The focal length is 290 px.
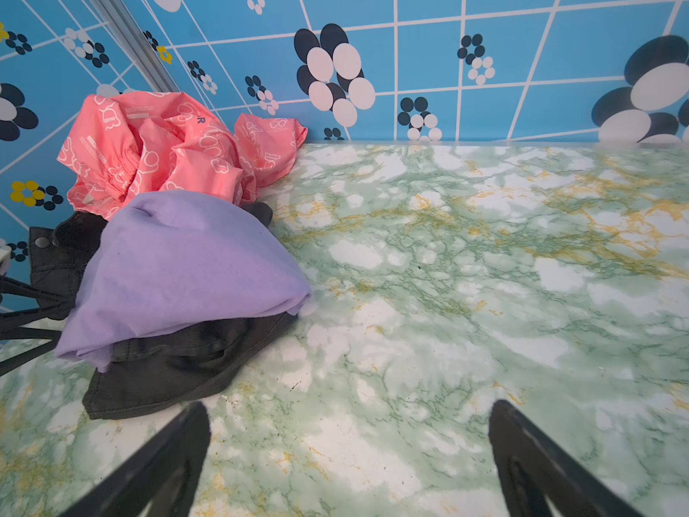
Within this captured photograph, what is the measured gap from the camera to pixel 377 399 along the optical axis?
29.6 cm

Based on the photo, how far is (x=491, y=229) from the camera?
1.232 ft

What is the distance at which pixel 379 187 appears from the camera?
0.48m

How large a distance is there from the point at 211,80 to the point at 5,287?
548 mm

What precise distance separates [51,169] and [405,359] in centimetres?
74.8

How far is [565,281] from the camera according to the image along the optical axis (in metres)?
0.31

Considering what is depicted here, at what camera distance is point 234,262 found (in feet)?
0.93

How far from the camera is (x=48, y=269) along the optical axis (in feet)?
1.57

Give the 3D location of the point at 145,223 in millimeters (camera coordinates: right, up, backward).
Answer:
(-202, 34, -293)

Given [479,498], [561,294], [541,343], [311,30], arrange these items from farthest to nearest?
[311,30] > [561,294] > [541,343] > [479,498]

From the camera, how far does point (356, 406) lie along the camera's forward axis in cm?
29.7

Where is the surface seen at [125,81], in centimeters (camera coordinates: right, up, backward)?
(-50.0, 38.0, -65.2)

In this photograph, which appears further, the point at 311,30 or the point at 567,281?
the point at 311,30

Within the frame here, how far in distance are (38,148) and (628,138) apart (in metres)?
1.02

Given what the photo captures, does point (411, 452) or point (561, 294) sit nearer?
point (411, 452)

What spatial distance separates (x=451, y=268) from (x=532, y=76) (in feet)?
0.99

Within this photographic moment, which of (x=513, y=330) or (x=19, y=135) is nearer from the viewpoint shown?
(x=513, y=330)

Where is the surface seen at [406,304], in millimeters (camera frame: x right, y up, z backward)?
(75, -52, -346)

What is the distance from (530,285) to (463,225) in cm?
10.9

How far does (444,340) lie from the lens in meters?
0.31

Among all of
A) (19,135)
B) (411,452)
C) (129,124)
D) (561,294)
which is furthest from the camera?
(19,135)

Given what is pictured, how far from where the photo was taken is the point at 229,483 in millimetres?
290

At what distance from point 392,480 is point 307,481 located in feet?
0.26
